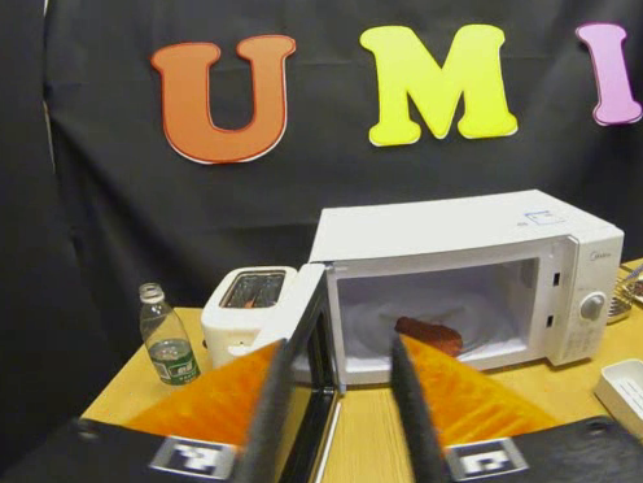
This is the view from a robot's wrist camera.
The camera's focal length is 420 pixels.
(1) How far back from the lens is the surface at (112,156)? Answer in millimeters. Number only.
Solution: 772
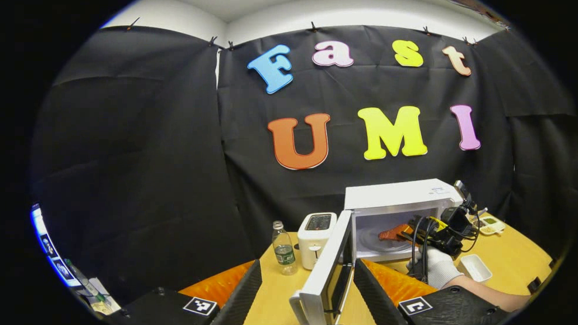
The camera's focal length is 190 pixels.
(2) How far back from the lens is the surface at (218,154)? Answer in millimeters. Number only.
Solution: 863
